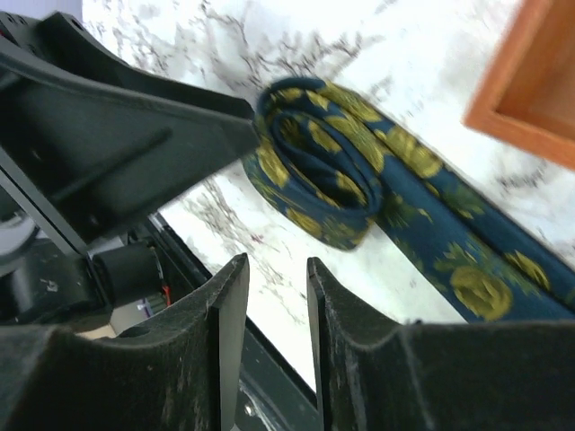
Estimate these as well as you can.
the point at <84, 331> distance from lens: 34 centimetres
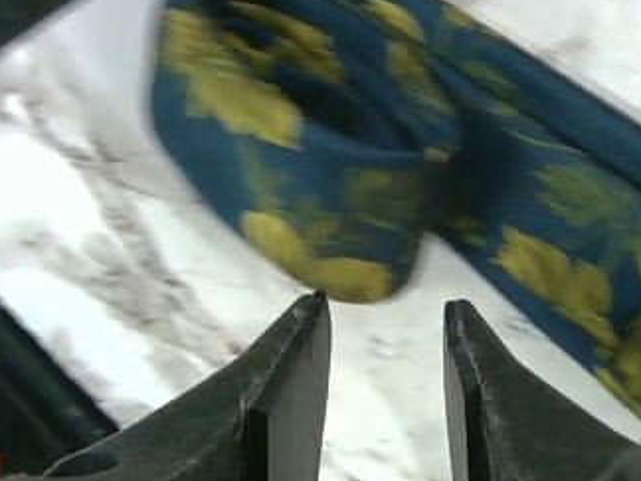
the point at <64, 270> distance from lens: 32 centimetres
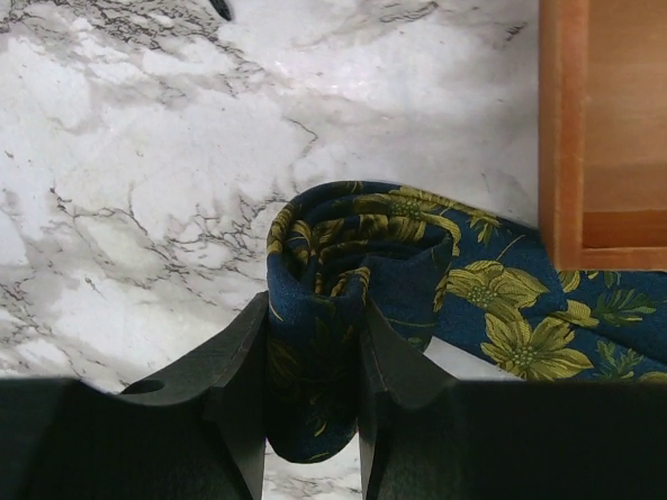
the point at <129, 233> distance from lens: 23 centimetres
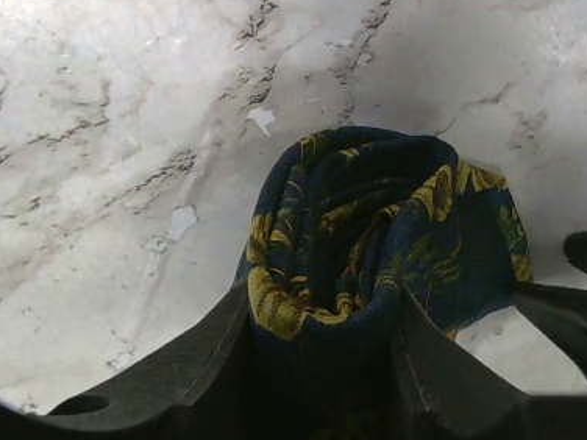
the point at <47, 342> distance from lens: 21 centimetres
